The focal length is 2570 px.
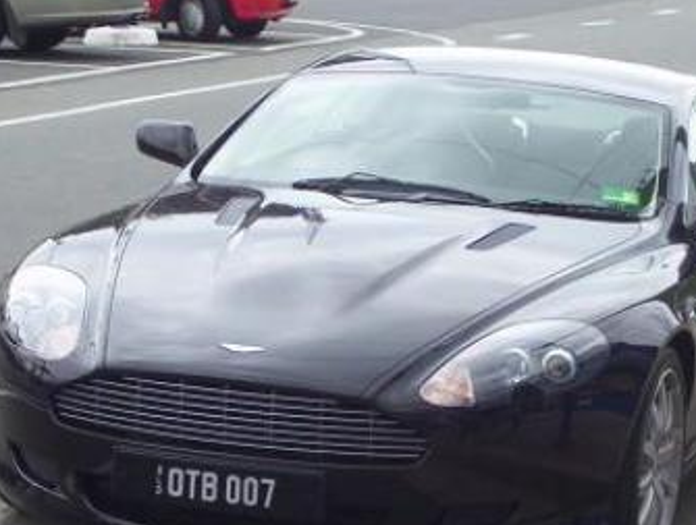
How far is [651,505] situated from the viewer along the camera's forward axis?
22.8 ft

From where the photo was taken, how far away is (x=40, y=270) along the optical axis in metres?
7.06

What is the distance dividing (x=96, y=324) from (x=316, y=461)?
778mm

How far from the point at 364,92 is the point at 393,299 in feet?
5.54

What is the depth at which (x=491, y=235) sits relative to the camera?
728 centimetres

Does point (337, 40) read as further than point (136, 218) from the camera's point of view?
Yes

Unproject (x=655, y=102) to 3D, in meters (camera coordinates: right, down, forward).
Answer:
(0.98, -0.51, 8.19)

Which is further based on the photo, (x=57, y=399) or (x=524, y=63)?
(x=524, y=63)

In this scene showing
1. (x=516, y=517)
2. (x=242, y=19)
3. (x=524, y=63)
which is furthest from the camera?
(x=242, y=19)

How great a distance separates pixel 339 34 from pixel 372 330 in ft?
74.4

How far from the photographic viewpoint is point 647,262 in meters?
7.28

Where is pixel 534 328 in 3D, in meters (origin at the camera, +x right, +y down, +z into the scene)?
(0.48, 0.17, 6.61)

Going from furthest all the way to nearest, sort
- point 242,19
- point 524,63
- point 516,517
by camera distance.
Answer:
point 242,19 → point 524,63 → point 516,517

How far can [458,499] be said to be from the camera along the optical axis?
21.0 ft

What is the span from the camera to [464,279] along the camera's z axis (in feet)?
22.5

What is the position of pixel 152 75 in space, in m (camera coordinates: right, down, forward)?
(-1.72, -1.65, 22.72)

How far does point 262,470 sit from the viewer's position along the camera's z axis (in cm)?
635

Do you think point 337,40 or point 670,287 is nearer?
point 670,287

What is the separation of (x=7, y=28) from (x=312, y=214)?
1706cm

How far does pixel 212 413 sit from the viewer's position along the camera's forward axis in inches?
252

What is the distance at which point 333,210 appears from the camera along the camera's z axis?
749 cm

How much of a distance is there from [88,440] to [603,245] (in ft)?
5.47

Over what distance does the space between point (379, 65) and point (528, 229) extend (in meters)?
1.31
